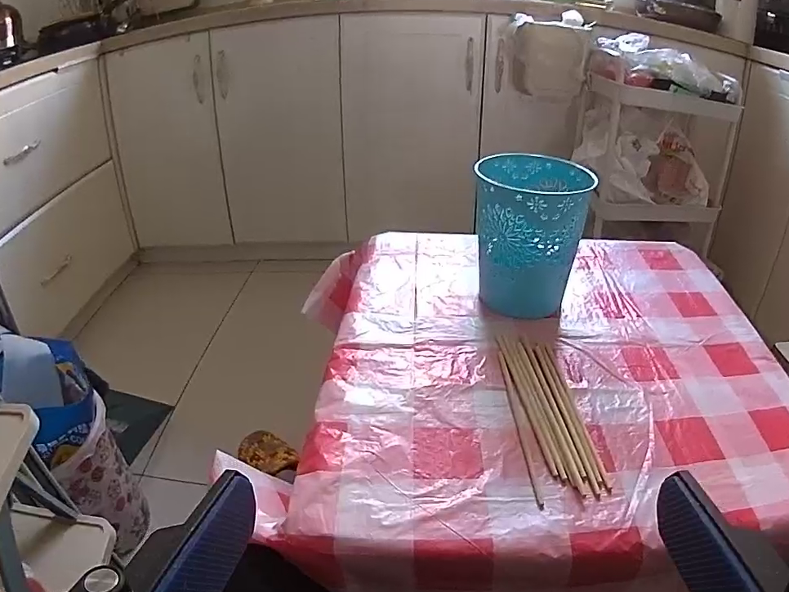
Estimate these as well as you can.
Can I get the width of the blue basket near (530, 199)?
Around 0.110m, I'd say.

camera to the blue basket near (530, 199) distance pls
It's about 0.473m away.

